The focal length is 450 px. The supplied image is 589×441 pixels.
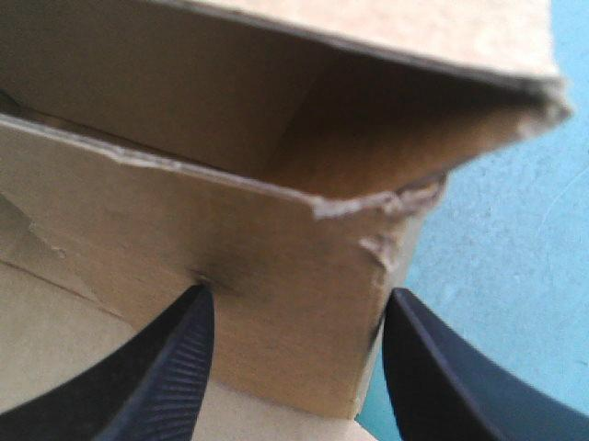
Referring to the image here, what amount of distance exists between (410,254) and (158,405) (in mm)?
200

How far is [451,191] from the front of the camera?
0.891 ft

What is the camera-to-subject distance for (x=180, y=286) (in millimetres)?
141

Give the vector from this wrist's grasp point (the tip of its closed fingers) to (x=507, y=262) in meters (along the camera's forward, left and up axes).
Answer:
(0.129, -0.116, -0.002)

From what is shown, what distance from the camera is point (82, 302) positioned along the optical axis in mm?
268

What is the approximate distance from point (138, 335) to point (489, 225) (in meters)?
0.22

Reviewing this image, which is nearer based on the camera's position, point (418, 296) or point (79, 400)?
point (79, 400)

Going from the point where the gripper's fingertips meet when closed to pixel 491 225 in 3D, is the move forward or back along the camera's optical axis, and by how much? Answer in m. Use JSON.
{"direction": "forward", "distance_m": 0.138}

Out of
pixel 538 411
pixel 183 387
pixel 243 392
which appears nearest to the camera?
pixel 538 411

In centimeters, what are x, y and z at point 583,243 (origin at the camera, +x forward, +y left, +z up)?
(25.1, -15.8, -2.4)

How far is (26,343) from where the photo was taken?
0.26 meters

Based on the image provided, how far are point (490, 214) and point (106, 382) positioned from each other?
23.8 cm

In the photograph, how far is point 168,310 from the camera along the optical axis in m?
0.10

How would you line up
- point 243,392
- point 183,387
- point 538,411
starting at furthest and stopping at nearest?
point 243,392 > point 183,387 > point 538,411

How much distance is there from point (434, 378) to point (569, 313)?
19.5 cm

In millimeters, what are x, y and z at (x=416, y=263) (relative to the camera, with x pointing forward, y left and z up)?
(256, -69, -36)

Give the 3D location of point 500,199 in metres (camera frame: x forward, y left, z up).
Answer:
(0.266, -0.120, 0.000)

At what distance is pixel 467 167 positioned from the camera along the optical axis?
0.28 meters

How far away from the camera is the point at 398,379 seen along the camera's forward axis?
0.11m

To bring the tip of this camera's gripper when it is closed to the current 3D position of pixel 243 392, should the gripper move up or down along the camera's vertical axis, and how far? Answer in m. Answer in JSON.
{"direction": "down", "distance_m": 0.067}

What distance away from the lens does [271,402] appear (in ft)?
0.77

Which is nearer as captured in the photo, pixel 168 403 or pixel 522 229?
pixel 168 403

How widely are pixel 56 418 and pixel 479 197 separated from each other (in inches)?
9.90

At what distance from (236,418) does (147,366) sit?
174 millimetres

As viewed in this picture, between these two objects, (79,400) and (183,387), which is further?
(183,387)

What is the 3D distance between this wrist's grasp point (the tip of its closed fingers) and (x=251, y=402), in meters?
0.14

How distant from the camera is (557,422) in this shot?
0.212 feet
